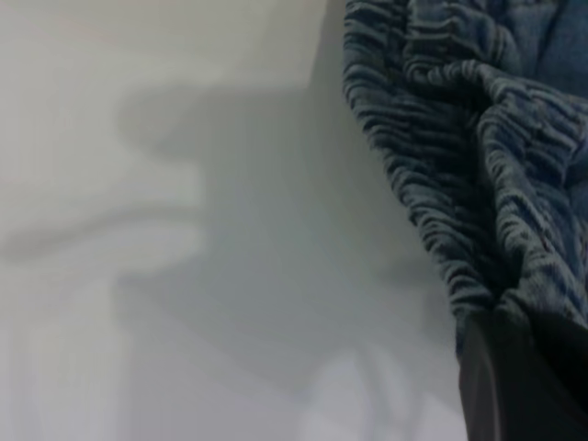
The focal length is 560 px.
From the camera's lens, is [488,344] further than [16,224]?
No

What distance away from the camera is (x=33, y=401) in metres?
0.211

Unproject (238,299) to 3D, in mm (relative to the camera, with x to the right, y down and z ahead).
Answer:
(-25, 29, 225)

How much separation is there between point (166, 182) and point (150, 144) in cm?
1.6

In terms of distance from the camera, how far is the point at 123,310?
218mm

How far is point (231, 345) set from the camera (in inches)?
8.82

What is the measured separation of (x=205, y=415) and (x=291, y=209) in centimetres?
8.8

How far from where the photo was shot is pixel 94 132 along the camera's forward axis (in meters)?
0.218

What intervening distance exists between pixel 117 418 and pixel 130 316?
0.039m

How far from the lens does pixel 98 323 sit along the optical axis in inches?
8.54

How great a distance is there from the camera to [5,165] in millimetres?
209

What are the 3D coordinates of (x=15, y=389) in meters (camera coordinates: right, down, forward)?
(-0.105, 0.060, 0.210)

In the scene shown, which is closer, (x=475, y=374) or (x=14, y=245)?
(x=475, y=374)

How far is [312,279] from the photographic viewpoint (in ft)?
0.751

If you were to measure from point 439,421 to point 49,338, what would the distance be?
15.9 centimetres

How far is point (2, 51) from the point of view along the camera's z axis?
0.209 m

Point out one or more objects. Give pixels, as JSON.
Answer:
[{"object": "gathered waistband", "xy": [459, 184]}]
